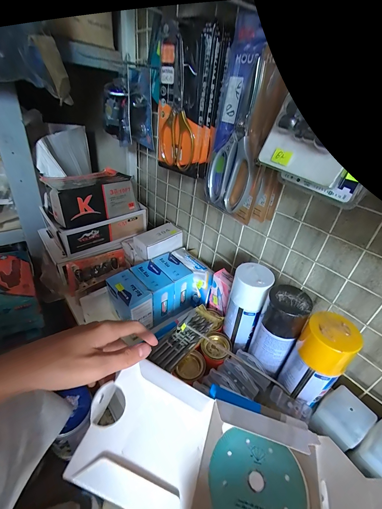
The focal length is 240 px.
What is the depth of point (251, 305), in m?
0.40
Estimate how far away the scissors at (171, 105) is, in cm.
42.9
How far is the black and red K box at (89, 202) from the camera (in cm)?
61.1
